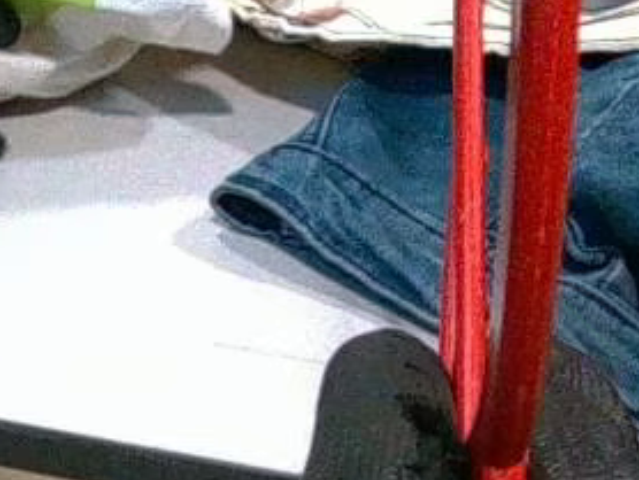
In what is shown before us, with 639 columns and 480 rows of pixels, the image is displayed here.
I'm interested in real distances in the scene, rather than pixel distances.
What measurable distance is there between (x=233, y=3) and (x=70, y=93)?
7.2cm

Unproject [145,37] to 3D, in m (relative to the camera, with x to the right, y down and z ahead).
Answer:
(-0.057, -0.066, 0.316)

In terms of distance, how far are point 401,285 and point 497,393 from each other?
199 millimetres

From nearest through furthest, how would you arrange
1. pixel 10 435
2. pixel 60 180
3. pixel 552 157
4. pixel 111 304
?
pixel 552 157 → pixel 10 435 → pixel 111 304 → pixel 60 180

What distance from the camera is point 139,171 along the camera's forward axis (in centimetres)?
32.1

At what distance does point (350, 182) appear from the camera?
283 millimetres

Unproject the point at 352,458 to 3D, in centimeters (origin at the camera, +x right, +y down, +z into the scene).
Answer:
(0.2, 1.6, 6.6)

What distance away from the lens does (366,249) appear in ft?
0.879

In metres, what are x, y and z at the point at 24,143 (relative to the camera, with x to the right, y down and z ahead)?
(-0.103, -0.033, 0.333)

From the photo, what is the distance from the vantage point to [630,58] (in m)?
0.282

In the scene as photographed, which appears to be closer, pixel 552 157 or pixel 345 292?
pixel 552 157

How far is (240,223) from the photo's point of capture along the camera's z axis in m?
0.288

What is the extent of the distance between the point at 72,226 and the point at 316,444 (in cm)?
23.2

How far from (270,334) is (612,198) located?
0.099 metres

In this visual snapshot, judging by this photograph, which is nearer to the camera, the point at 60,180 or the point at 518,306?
the point at 518,306

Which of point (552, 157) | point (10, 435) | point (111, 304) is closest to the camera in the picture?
point (552, 157)

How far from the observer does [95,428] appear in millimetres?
216

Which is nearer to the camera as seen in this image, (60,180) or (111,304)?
(111,304)

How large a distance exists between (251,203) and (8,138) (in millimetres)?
102

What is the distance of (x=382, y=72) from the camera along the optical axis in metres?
0.350

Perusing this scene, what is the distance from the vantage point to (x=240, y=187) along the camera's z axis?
10.98 inches

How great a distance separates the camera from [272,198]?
0.895ft

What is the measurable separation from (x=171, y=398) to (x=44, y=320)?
0.047m
